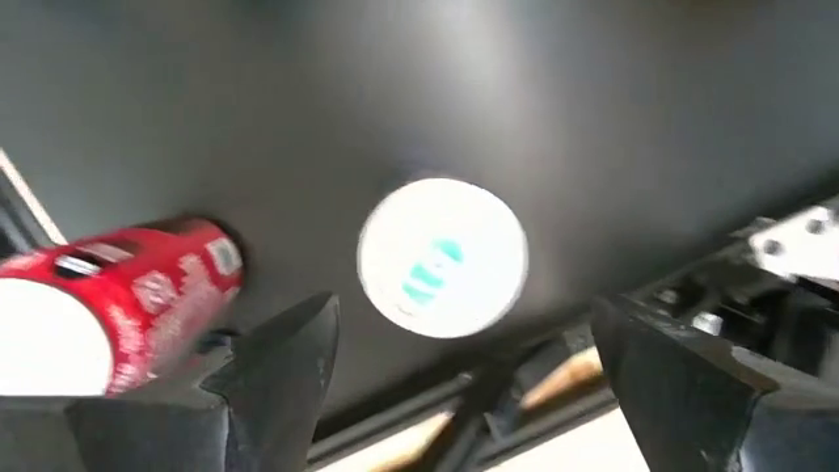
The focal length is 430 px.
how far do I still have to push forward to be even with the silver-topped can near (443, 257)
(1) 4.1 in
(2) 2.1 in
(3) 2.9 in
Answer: 3
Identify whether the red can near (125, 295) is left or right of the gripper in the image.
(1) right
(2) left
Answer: 2
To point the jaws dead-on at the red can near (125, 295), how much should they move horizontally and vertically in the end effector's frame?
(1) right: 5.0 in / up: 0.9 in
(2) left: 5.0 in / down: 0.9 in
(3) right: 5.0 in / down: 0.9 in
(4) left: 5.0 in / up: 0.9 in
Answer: 2
